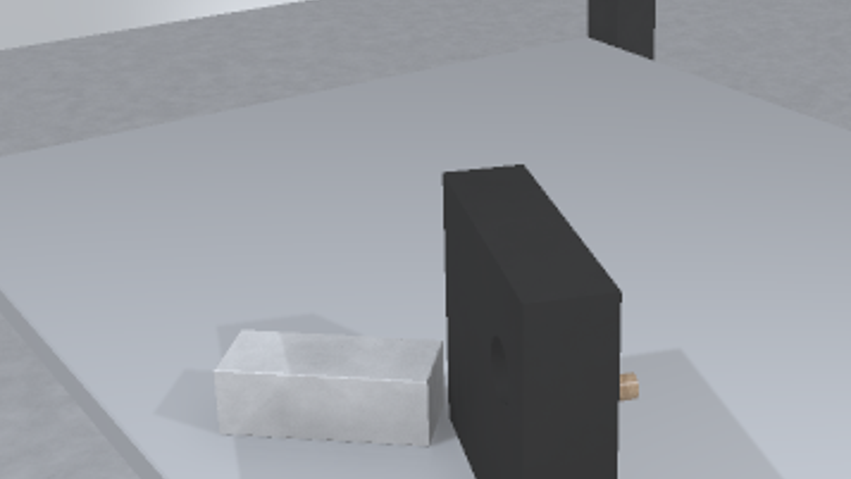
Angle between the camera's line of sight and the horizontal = 24 deg
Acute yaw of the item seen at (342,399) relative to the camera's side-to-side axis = 11 deg
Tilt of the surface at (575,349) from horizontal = 90 deg
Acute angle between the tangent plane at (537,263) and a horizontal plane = 0 deg
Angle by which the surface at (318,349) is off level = 0 deg
